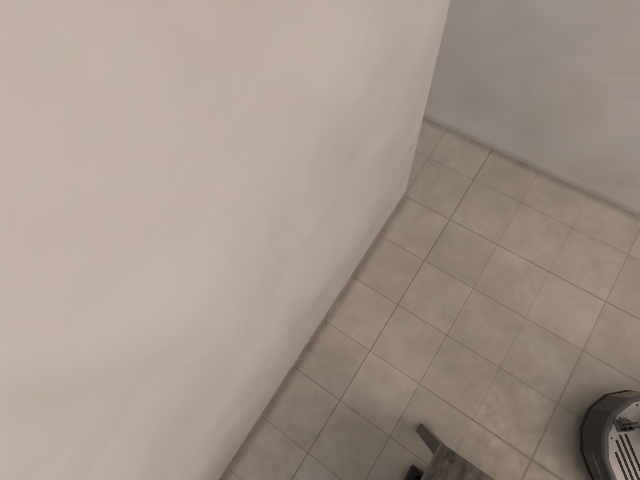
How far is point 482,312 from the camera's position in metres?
2.021

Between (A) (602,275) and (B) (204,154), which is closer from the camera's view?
(B) (204,154)

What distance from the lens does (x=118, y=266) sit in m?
0.467

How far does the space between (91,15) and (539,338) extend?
2232mm

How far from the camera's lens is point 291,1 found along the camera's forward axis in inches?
19.22

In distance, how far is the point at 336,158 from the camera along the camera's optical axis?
93.4 cm

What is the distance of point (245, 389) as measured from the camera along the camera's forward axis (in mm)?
1366

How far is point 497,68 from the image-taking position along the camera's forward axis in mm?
1816

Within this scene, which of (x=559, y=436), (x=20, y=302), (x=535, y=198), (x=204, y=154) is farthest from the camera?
(x=535, y=198)

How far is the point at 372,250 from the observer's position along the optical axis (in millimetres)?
2201

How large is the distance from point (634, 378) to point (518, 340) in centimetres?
54.8

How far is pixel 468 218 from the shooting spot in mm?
2196

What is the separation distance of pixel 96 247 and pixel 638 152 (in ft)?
7.377

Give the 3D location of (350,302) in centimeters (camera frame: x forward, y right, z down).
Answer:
(212.0, 17.4, 35.6)

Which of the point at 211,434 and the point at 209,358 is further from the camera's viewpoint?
the point at 211,434

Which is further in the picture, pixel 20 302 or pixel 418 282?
pixel 418 282

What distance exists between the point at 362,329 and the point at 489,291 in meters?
0.730

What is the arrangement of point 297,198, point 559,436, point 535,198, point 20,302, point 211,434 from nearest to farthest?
point 20,302 → point 297,198 → point 211,434 → point 559,436 → point 535,198

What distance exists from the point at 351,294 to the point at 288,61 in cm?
170.0

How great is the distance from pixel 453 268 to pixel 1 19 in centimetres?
212.5

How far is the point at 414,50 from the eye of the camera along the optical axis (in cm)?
101.9

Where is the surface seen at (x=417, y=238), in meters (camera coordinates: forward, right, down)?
(2.193, 0.574, -0.009)

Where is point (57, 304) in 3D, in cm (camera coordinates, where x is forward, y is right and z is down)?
(41.6, -29.3, 7.2)
